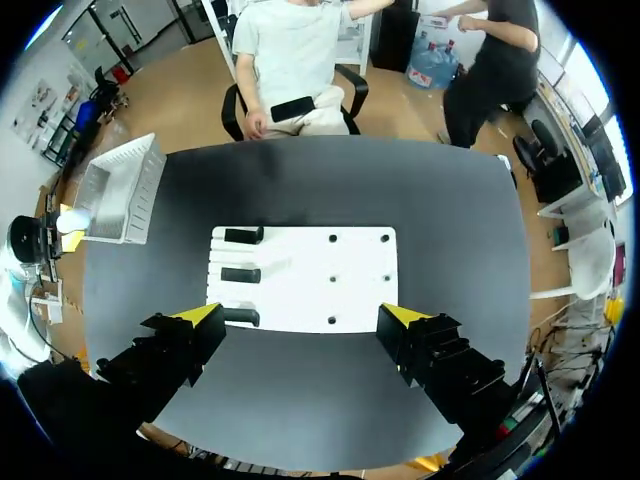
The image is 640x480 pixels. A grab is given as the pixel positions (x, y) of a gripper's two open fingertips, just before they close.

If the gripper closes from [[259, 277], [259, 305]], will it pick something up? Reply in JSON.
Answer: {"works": false, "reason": "finger_hits_object"}

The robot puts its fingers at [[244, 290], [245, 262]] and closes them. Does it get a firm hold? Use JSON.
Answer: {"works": true}

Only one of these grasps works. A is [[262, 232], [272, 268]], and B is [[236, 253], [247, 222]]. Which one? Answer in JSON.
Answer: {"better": "B", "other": "finger_hits_object"}

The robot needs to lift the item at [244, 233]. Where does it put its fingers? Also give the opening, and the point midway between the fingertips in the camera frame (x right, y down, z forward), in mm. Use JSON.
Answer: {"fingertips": [[246, 225], [247, 252]], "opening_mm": 44, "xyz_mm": [-96, 8, 321]}

